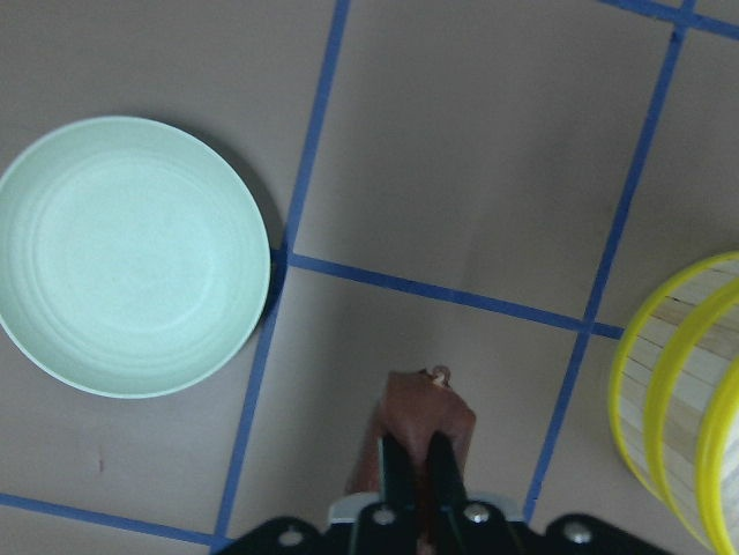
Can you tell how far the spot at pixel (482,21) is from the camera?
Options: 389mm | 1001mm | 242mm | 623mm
389mm
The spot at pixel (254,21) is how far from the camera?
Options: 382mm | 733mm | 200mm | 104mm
382mm
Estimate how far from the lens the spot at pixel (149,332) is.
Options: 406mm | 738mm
406mm
